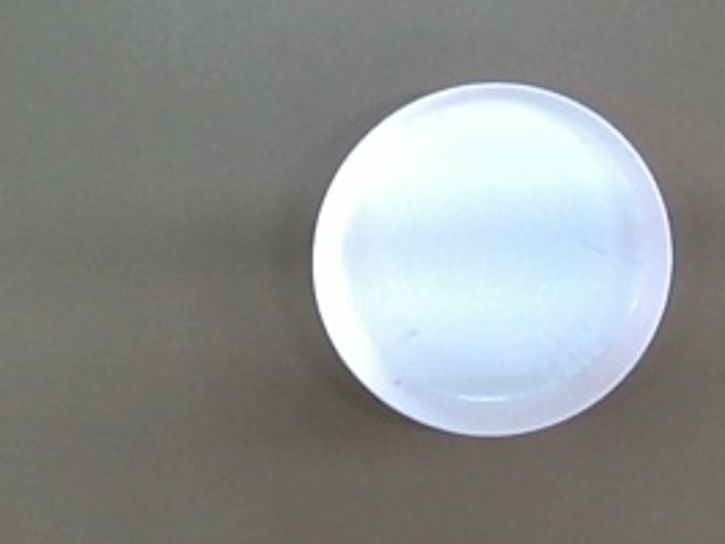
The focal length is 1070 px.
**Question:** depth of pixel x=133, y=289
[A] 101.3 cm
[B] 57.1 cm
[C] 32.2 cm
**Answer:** [B]

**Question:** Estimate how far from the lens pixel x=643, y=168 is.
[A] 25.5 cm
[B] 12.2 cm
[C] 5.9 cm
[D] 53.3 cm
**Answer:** [D]

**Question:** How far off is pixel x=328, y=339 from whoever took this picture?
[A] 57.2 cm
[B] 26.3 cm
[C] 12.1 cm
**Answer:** [A]

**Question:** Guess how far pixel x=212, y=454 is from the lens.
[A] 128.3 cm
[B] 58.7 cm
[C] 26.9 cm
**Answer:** [B]

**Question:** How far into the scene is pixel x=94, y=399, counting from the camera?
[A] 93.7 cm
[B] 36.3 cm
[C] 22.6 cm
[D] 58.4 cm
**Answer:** [D]

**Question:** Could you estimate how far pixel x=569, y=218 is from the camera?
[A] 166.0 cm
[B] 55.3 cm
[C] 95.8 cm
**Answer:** [B]

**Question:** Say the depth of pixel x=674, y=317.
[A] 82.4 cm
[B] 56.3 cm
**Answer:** [B]

